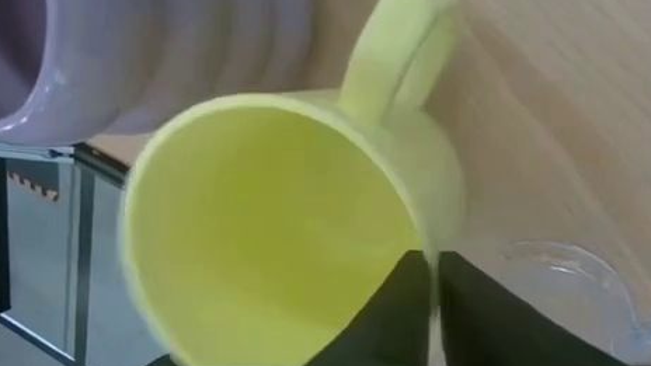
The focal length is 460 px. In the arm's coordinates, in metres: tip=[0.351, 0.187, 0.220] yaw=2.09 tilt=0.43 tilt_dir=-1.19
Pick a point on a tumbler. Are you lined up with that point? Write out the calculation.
Tumbler: pixel (584, 290)
Going straight down, the gripper lands at: (505, 188)
Gap right in the image ~ 0.035 m
Gap up in the image ~ -0.038 m
Image right, in the arm's axes = (cos(yaw), sin(yaw)) = (cos(2.09), sin(2.09)) = (-0.496, 0.868)
Image up, in the arm's axes = (-sin(yaw), cos(yaw)) = (-0.868, -0.496)
Move = gap right * image right + gap up * image up = 0.035 * (-0.496, 0.868) + (-0.038) * (-0.868, -0.496) = (0.016, 0.049) m
New position = tip + move = (0.351, 0.187) + (0.016, 0.049) = (0.367, 0.236) m
Distance to move = sqrt(0.016**2 + 0.049**2) = 0.052 m
Lined up (within 0.02 m)? 0.052 >= 0.02, so no
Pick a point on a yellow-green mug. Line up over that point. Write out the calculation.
Yellow-green mug: pixel (275, 229)
Going straight down, the gripper lands at: (505, 188)
Gap right in the image ~ -0.057 m
Gap up in the image ~ -0.001 m
Image right, in the arm's axes = (cos(yaw), sin(yaw)) = (cos(2.09), sin(2.09)) = (-0.496, 0.868)
Image up, in the arm's axes = (-sin(yaw), cos(yaw)) = (-0.868, -0.496)
Move = gap right * image right + gap up * image up = -0.057 * (-0.496, 0.868) + (-0.001) * (-0.868, -0.496) = (0.029, -0.049) m
New position = tip + move = (0.351, 0.187) + (0.029, -0.049) = (0.380, 0.138) m
Distance to move = sqrt(0.029**2 + (-0.049)**2) = 0.057 m
Lined up before the move (within 0.02 m)? 0.057 >= 0.02, so no
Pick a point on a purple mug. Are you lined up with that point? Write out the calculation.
Purple mug: pixel (157, 17)
Going straight down, the gripper lands at: (505, 188)
Gap right in the image ~ -0.068 m
Gap up in the image ~ 0.060 m
Image right, in the arm's axes = (cos(yaw), sin(yaw)) = (cos(2.09), sin(2.09)) = (-0.496, 0.868)
Image up, in the arm's axes = (-sin(yaw), cos(yaw)) = (-0.868, -0.496)
Move = gap right * image right + gap up * image up = -0.068 * (-0.496, 0.868) + 0.060 * (-0.868, -0.496) = (-0.018, -0.089) m
New position = tip + move = (0.351, 0.187) + (-0.018, -0.089) = (0.333, 0.098) m
Distance to move = sqrt((-0.018)**2 + (-0.089)**2) = 0.091 m
Lined up (within 0.02 m)? 0.091 >= 0.02, so no
